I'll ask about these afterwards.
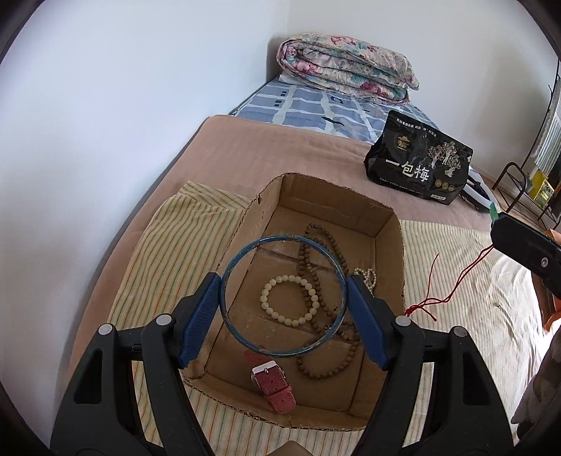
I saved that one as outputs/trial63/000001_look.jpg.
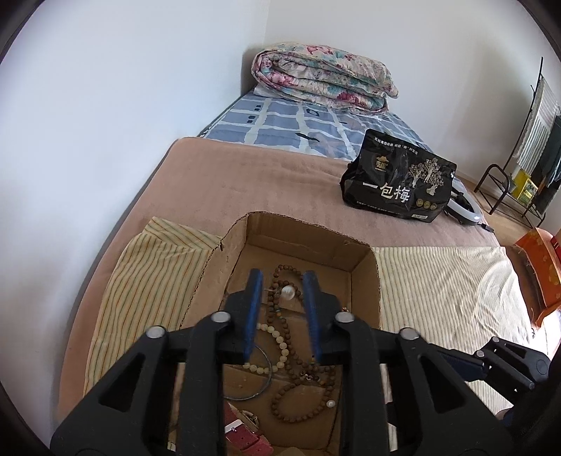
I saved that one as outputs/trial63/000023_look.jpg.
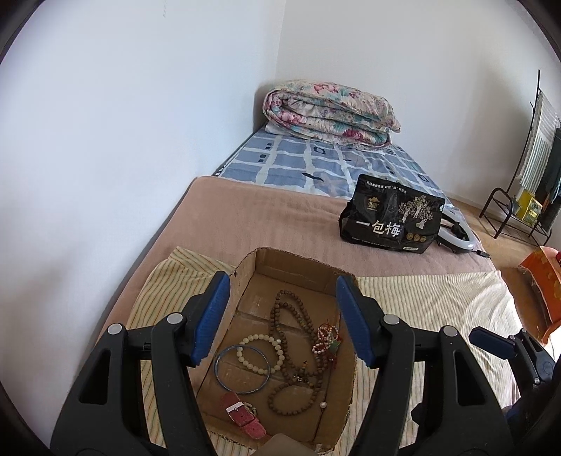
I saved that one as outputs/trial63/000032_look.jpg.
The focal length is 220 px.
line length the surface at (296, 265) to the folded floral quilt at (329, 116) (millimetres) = 943
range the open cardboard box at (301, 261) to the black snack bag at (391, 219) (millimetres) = 243
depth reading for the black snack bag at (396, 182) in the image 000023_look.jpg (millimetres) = 365
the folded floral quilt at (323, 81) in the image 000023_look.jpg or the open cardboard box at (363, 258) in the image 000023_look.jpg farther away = folded floral quilt
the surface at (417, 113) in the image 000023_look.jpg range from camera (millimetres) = 1299
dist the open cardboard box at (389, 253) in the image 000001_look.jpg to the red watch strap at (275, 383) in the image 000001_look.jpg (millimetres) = 199
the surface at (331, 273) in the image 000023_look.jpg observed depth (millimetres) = 282
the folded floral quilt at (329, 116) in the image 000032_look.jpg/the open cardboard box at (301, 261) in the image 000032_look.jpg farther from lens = folded floral quilt
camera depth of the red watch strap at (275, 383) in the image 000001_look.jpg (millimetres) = 124
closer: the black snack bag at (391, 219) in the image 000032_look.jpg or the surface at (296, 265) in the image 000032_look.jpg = surface at (296, 265) in the image 000032_look.jpg
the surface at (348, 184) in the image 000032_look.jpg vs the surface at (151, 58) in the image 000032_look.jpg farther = surface at (348, 184) in the image 000032_look.jpg
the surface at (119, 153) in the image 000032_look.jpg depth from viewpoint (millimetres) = 255
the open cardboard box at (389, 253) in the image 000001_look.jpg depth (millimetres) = 243
